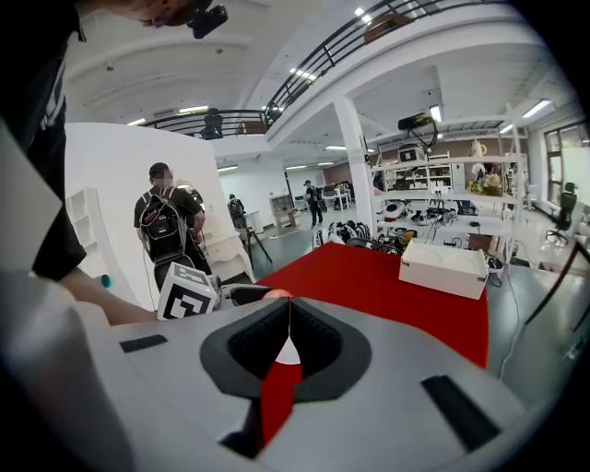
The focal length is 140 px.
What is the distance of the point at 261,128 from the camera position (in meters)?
3.524

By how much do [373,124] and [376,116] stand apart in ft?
1.555

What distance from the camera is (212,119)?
9.095 feet

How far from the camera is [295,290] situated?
465 mm

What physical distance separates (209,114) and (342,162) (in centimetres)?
534.8

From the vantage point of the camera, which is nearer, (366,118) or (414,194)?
(414,194)

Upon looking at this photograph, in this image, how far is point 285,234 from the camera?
3.946 meters

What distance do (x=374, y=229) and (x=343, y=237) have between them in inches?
23.29

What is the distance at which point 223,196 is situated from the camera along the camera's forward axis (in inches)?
72.44

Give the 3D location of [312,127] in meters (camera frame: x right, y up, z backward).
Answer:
(0.503, 2.657, -3.058)

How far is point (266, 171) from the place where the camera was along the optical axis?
4662mm

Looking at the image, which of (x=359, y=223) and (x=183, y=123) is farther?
(x=183, y=123)

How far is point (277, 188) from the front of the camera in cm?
488.9

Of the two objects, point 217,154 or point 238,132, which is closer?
point 217,154

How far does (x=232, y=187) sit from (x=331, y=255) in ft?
14.794

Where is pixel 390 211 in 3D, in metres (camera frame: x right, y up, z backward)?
(1.559, 0.321, -1.960)

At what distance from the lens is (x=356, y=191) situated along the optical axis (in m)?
2.076

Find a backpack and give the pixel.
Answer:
(166, 230)

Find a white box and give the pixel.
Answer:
(443, 268)
